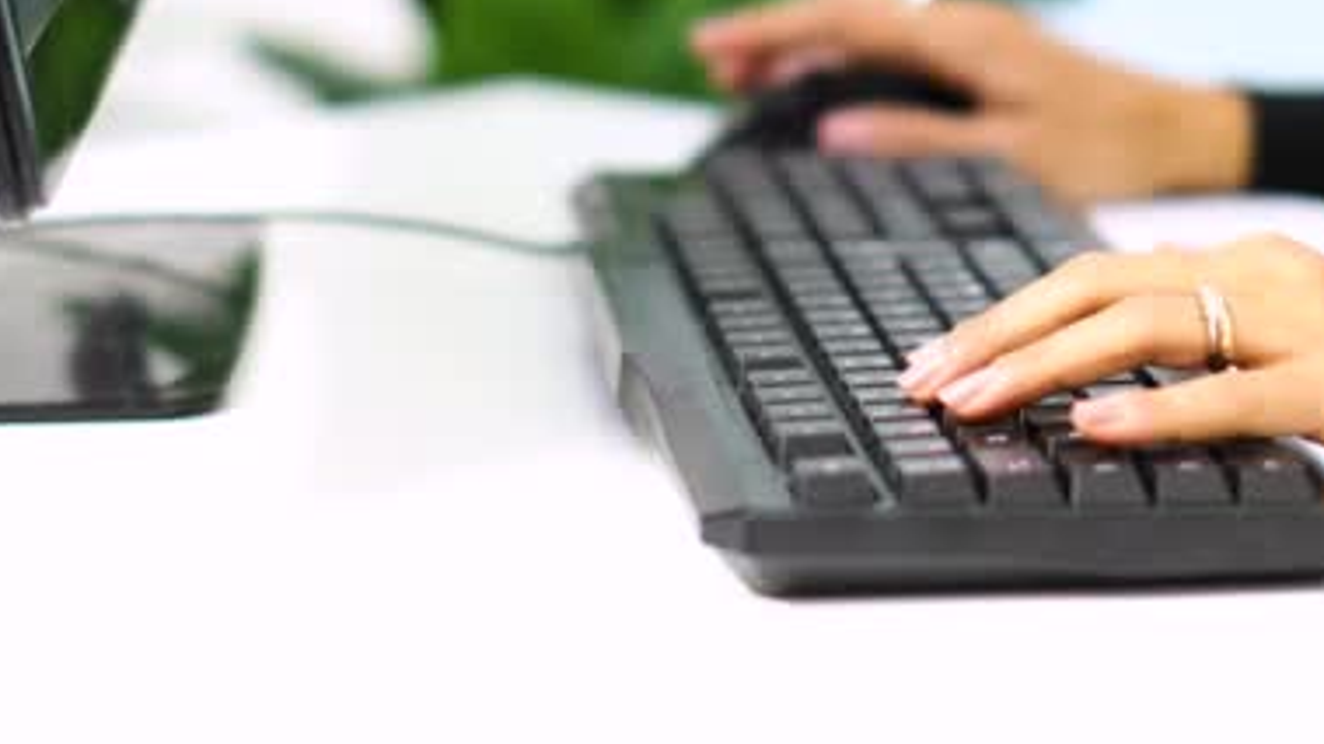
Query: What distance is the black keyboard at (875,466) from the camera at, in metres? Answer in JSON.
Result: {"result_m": 1.123}
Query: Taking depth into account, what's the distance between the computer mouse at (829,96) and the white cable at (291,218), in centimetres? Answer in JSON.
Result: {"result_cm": 21.6}
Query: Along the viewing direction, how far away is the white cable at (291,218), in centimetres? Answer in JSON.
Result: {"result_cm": 150.2}
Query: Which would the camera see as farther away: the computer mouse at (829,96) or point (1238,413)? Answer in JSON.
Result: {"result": "computer mouse at (829,96)"}
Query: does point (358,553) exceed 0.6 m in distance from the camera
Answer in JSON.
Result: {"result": true}
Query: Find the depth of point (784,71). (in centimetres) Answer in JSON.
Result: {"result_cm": 164.9}
